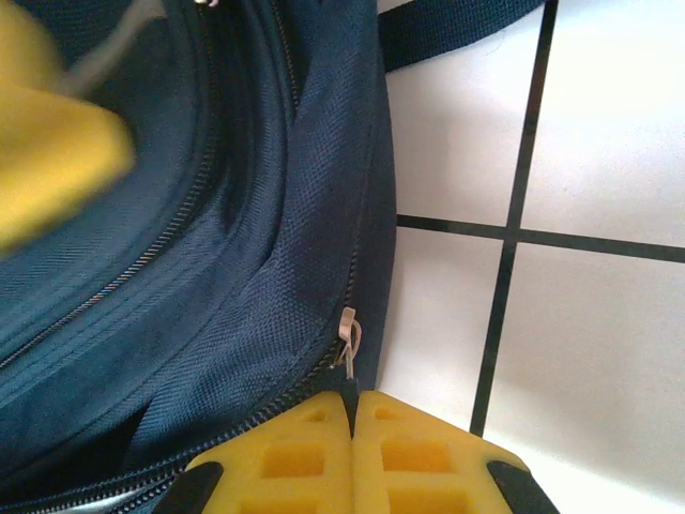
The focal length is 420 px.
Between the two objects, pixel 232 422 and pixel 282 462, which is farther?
pixel 232 422

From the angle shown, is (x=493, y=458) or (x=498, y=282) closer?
(x=493, y=458)

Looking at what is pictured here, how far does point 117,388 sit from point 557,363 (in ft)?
0.424

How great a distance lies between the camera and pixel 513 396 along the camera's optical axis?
0.119 metres

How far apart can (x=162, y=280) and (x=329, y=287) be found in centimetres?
5.6

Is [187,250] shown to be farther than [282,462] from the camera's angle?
Yes

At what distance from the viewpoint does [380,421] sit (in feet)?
0.251

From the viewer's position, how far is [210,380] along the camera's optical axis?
9.8cm

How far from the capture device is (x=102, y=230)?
12.5 cm

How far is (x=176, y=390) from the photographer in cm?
10.1

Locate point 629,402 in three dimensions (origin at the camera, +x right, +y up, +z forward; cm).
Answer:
(7.5, -3.6, 10.8)

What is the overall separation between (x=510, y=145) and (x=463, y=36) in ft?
0.133

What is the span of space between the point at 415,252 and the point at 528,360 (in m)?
0.046

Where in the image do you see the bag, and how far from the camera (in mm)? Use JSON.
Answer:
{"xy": [215, 269], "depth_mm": 121}

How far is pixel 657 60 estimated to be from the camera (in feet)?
0.382

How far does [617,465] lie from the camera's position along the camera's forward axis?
0.108 metres

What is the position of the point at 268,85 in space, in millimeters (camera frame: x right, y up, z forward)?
(-22, 52, 123)

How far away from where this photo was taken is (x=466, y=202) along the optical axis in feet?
0.434
